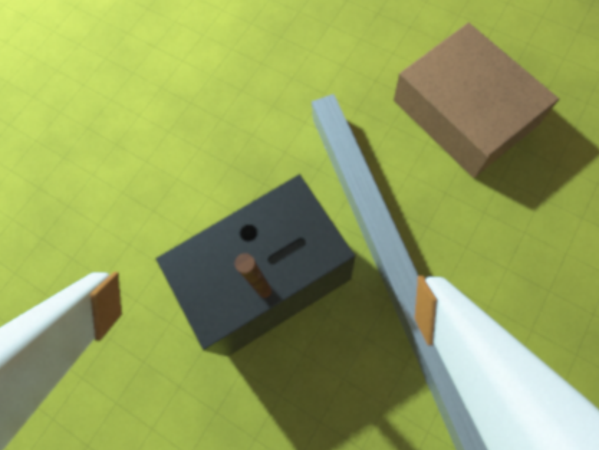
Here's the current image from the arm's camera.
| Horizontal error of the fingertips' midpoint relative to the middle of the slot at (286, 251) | 3.8cm |
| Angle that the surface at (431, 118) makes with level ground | 90 deg |
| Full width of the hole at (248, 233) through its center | 1.0cm |
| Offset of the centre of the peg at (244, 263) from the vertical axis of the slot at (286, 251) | 2.3cm |
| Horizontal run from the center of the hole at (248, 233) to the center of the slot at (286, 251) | 2.2cm |
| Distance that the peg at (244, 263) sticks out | 5.6cm |
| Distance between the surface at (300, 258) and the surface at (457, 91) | 14.8cm |
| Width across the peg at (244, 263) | 0.7cm |
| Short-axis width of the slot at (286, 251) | 0.5cm |
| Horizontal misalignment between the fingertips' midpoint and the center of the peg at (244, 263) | 2.2cm |
